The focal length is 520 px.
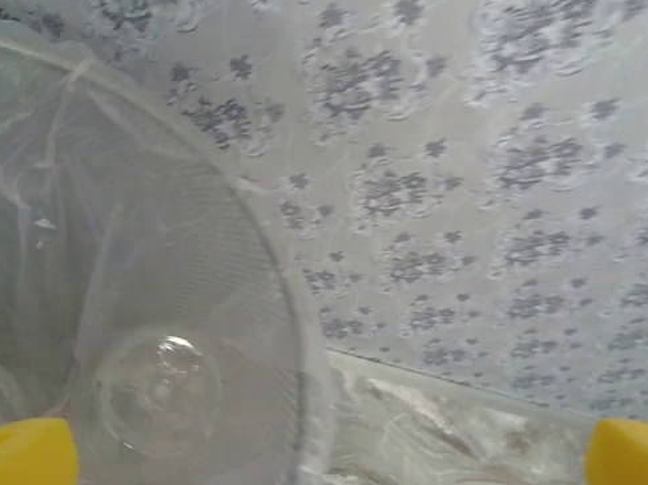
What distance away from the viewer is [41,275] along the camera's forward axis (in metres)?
0.29

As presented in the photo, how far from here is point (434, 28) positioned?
0.24 meters

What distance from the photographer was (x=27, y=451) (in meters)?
0.08

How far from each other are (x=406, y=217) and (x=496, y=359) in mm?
252

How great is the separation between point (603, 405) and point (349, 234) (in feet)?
1.43

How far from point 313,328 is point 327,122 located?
0.13m

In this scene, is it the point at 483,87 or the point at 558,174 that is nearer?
the point at 483,87

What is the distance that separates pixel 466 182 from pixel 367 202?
0.06 metres

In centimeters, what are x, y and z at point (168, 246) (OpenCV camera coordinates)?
(-7.2, 0.2, 24.3)

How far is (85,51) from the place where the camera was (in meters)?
0.26

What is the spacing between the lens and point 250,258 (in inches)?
8.68

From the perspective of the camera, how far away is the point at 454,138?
0.958ft

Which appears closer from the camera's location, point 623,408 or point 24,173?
point 24,173

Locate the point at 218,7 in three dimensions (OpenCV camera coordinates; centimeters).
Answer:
(-4.8, -10.8, 24.0)

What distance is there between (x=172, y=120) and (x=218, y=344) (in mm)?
100

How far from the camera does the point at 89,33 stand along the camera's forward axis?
0.26 meters

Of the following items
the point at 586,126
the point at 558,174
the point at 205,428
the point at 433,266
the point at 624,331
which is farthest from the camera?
the point at 624,331

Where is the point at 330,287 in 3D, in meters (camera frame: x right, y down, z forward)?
(0.005, 0.038, 0.436)

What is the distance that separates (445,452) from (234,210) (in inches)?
15.85

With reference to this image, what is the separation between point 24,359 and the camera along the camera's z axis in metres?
0.37

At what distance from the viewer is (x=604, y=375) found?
21.05 inches

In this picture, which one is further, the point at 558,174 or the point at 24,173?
the point at 558,174

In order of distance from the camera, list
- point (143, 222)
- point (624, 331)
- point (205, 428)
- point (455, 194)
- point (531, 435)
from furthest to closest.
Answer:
point (531, 435) → point (624, 331) → point (455, 194) → point (143, 222) → point (205, 428)
